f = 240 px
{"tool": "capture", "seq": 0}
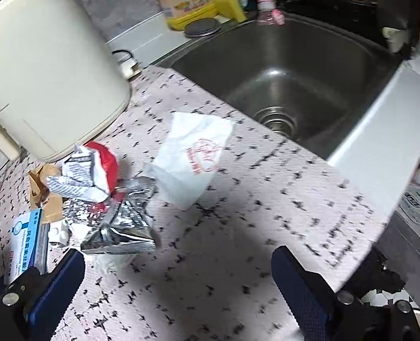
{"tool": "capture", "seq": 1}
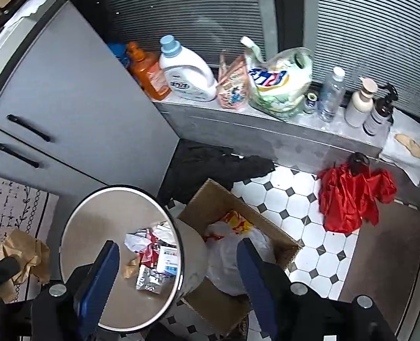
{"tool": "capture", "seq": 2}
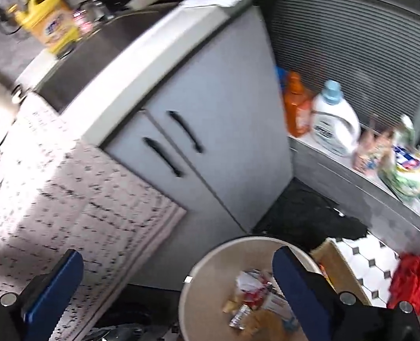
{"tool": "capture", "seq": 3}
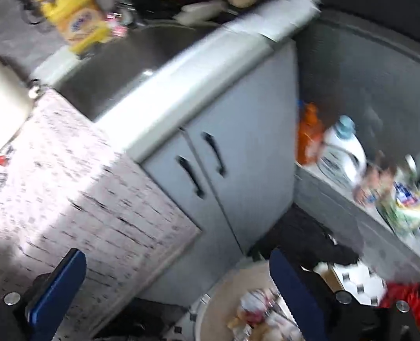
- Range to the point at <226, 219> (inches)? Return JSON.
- {"value_in": 25.6}
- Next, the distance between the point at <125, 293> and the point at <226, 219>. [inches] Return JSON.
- {"value_in": 12.9}
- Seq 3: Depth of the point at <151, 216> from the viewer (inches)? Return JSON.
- {"value_in": 15.1}
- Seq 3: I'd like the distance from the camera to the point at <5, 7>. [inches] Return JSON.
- {"value_in": 15.0}
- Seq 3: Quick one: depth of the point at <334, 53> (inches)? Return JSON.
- {"value_in": 20.9}
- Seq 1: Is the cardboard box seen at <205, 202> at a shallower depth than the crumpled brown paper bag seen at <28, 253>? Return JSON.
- {"value": false}
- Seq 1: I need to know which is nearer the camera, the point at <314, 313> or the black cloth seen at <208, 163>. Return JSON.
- {"value": "point at <314, 313>"}
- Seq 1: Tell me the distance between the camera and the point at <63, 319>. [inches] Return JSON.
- {"value_in": 2.2}
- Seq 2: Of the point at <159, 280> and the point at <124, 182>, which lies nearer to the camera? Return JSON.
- {"value": "point at <124, 182>"}
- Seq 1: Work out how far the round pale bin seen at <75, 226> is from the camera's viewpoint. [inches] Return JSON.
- {"value_in": 14.8}
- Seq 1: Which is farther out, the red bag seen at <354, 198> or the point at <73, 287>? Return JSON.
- {"value": "red bag seen at <354, 198>"}
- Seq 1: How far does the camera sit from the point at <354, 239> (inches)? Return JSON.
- {"value_in": 33.3}
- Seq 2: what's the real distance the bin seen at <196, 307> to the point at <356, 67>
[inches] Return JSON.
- {"value_in": 26.4}
